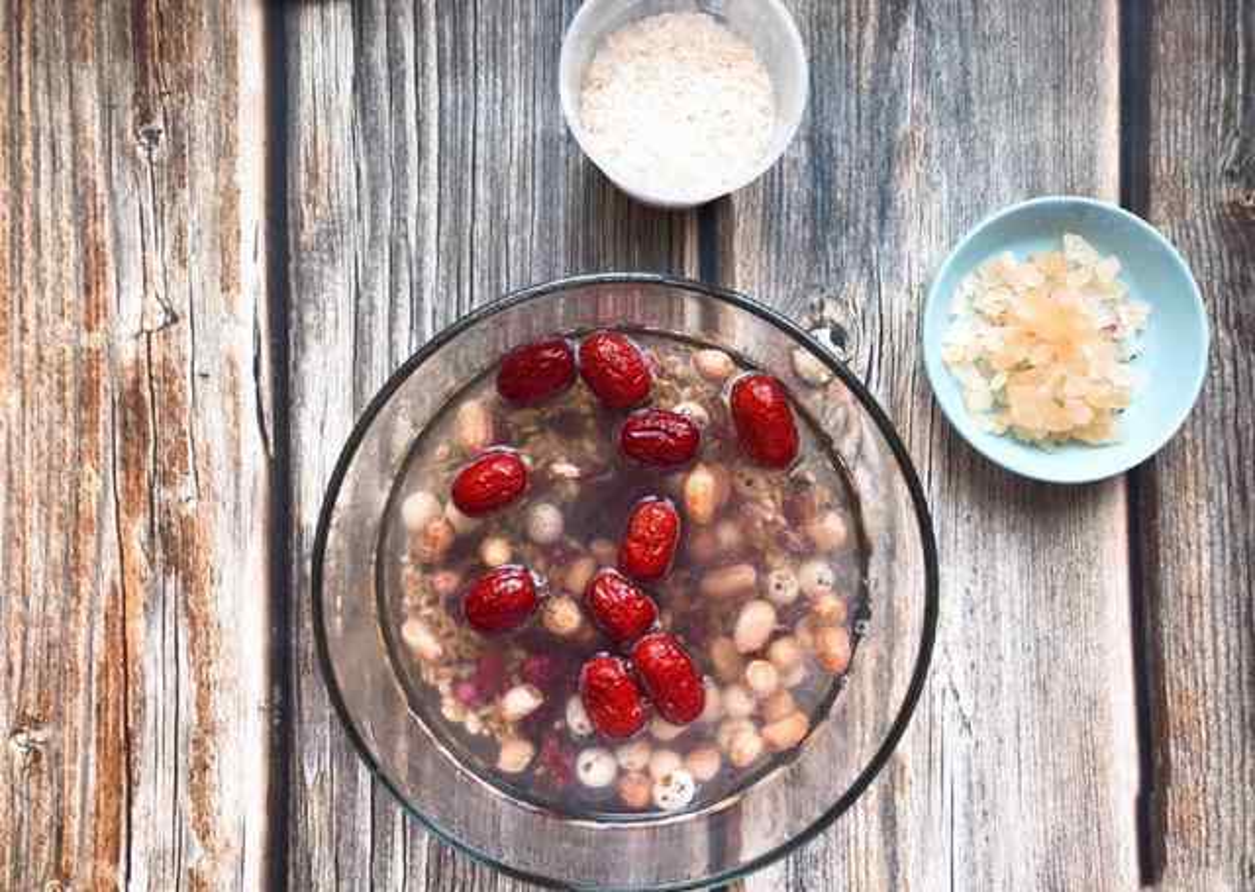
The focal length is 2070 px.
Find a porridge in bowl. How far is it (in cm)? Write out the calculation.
Position in the image: (622, 575)
Edge pixels: (610, 818), (638, 332)
Apparent span = √((638 − 610)² + (818 − 332)²) = 487 px
True span ≈ 15.3 cm
Distance = focal length × true span ÷ apparent span = 2070 × 15.3 ÷ 487 = 65.0 cm
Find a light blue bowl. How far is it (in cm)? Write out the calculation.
Position in the image: (1157, 342)
Edge pixels: (1016, 204), (1150, 455)
Apparent span = √((1150 − 1016)² + (455 − 204)²) = 285 px
True span ≈ 9.5 cm
Distance = focal length × true span ÷ apparent span = 2070 × 9.5 ÷ 285 = 69.0 cm
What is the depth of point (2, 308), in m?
0.696
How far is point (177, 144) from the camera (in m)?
0.696
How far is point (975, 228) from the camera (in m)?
0.687
